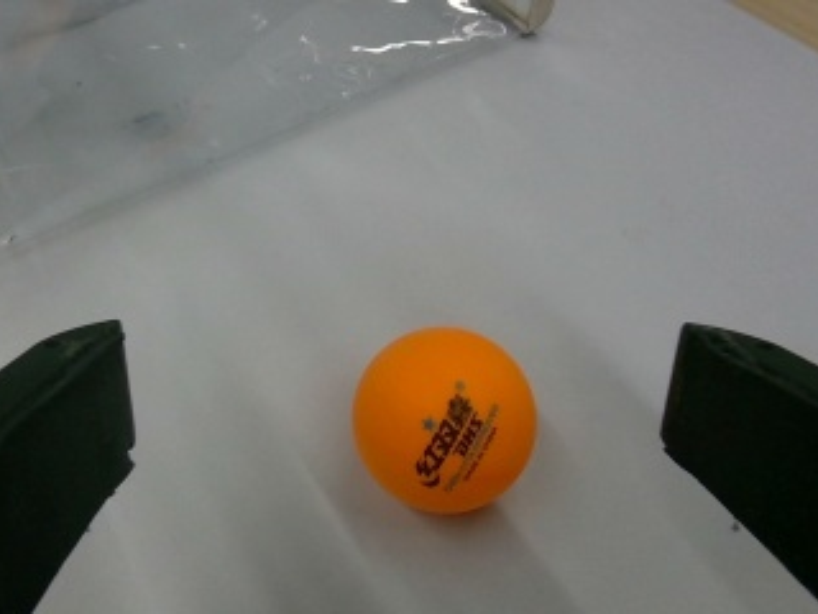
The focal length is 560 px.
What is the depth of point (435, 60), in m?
0.22
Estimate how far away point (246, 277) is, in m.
0.16
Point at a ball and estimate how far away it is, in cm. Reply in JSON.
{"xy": [446, 415], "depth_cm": 10.4}
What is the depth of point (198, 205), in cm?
17.7
